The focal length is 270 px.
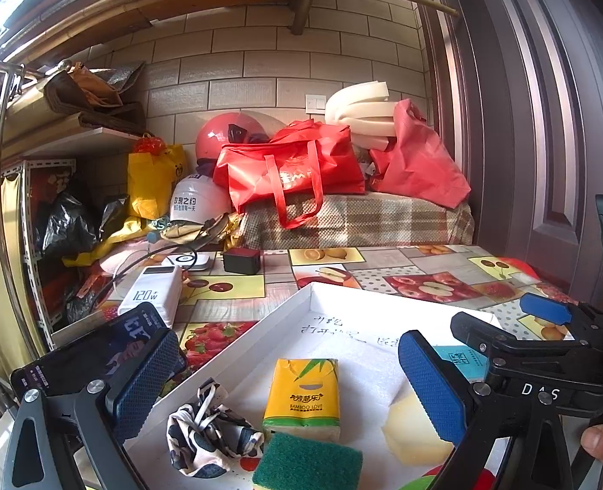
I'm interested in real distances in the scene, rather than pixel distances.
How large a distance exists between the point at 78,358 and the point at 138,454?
0.282 ft

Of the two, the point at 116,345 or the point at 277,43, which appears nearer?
the point at 116,345

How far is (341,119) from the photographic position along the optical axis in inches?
29.55

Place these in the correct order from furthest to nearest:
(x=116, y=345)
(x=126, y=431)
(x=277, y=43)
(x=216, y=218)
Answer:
(x=277, y=43), (x=216, y=218), (x=116, y=345), (x=126, y=431)

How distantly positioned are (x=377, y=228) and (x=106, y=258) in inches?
33.86

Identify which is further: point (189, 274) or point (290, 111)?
point (290, 111)

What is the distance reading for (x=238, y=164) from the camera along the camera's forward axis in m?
0.673

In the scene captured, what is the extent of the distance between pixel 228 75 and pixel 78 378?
3.599ft

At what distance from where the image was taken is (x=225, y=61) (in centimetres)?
86.2

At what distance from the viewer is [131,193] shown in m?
0.707

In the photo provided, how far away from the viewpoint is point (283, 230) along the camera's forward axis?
0.720 meters

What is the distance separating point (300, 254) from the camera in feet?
1.876

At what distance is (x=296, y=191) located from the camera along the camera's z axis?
684mm

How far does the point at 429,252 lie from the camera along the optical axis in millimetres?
591

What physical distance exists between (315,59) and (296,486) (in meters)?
1.210

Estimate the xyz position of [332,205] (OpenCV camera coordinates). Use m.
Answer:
(0.084, -0.109, 0.715)

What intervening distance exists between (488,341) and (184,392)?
19.4 centimetres

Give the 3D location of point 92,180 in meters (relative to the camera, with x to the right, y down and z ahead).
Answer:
(-0.850, -0.282, 0.819)

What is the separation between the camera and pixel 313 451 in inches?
4.62

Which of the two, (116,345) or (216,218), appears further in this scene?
(216,218)

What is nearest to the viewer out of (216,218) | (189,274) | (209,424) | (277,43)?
(209,424)

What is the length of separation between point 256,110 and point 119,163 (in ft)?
1.963

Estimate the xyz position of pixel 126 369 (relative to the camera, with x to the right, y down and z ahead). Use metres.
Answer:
(-0.058, 0.041, 0.067)
